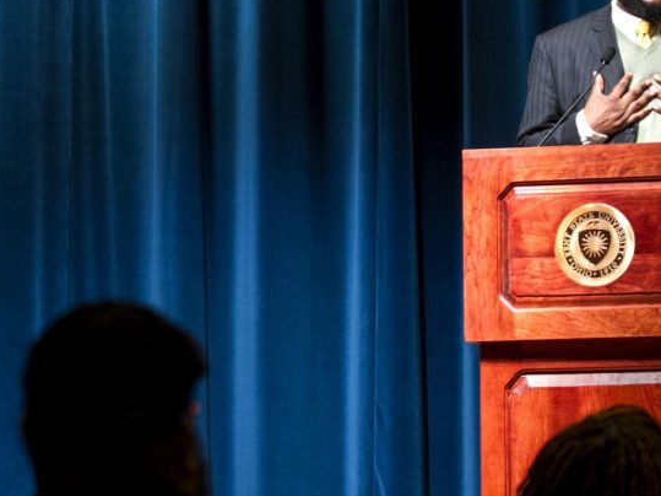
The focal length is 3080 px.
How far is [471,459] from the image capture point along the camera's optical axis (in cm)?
1090

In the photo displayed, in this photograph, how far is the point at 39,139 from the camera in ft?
38.3

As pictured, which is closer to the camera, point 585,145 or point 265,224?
point 585,145

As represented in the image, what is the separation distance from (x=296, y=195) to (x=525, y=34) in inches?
41.4

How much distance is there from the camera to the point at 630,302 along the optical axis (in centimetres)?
646

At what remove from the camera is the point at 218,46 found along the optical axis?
1152 cm

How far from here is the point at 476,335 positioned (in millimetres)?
6580

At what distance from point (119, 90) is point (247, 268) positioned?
0.92 meters

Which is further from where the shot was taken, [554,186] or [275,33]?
[275,33]

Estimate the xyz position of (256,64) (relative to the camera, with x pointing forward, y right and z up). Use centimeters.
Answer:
(1137, -27, 68)

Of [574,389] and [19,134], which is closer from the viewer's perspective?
[574,389]

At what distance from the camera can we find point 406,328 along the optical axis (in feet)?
36.1

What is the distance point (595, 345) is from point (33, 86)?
548cm

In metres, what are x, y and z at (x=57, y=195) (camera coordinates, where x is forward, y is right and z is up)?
(11.64, -1.03, 0.20)

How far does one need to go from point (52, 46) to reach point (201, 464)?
9.25 meters

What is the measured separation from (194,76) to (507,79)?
120 cm

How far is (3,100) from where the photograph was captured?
11712 millimetres

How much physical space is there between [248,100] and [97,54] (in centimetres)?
69

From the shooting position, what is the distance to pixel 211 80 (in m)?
11.6

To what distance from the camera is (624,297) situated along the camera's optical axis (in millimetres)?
6469

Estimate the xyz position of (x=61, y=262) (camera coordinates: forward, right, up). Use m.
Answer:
(11.61, -1.01, -0.05)
